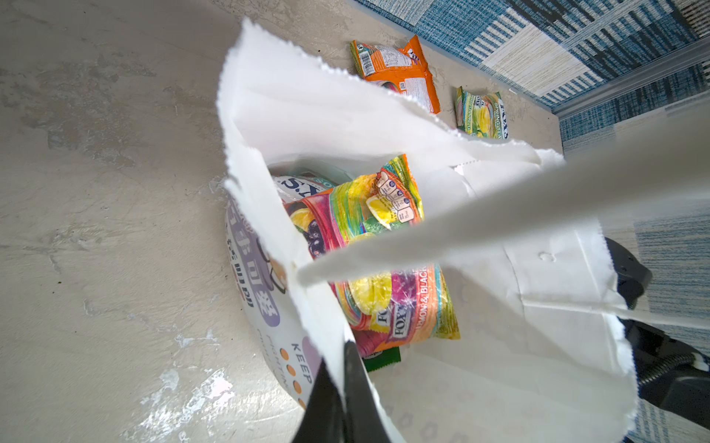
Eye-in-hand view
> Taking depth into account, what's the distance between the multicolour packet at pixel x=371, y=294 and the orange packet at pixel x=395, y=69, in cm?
38.1 centimetres or so.
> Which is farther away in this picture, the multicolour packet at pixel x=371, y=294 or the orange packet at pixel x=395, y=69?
The orange packet lies farther out.
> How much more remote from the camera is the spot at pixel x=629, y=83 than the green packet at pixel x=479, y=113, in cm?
Depth difference is 12.1 centimetres.
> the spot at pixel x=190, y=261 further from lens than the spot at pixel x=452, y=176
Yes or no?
Yes.
